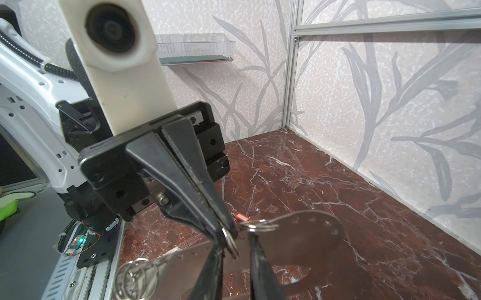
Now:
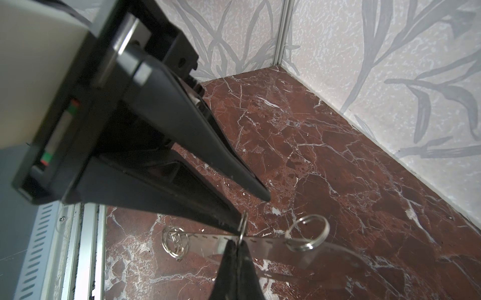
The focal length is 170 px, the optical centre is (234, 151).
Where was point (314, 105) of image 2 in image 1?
[325, 162]
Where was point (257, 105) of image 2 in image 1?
[268, 164]
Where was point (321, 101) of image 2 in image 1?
[332, 159]
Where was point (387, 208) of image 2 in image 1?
[434, 283]
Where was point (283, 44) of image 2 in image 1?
[289, 110]
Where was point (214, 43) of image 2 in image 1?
[228, 113]
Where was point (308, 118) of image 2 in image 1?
[320, 175]
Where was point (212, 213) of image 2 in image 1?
moved
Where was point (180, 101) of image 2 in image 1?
moved
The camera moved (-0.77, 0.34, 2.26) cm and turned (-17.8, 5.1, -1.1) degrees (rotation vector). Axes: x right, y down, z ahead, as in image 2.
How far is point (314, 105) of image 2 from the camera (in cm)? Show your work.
Same point in image 1: (325, 162)
Lens distortion: small
Corrected for the turn = (325, 162) rotated by (17.8, -5.1, 1.1) degrees = (309, 111)
Parallax in y = 111 − 105 = 6 px, too small to triangulate
Depth ≈ 60.2 cm
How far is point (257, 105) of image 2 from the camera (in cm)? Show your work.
Same point in image 1: (268, 164)
Lens distortion: small
Corrected for the turn = (268, 164) rotated by (17.8, -5.1, 1.1) degrees = (253, 111)
Parallax in y = 111 − 105 = 6 px, too small to triangulate
Depth ≈ 59.5 cm
